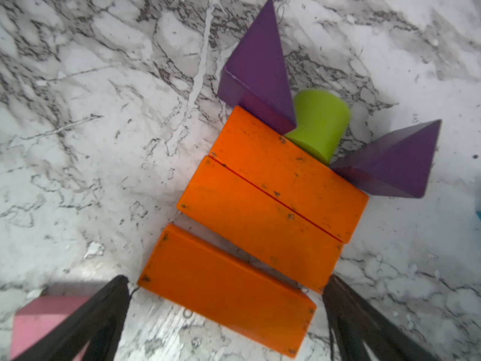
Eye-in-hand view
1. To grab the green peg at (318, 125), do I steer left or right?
right
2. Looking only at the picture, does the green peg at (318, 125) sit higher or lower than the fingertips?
higher
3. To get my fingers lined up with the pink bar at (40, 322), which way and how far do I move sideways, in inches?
left by 3.3 in
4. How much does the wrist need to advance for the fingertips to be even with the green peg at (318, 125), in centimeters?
around 4.7 cm
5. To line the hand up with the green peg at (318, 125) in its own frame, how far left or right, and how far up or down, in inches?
right by 1.8 in / up by 2.5 in
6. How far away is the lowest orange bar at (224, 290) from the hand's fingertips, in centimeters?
around 0.6 cm
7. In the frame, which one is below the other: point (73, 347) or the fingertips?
point (73, 347)
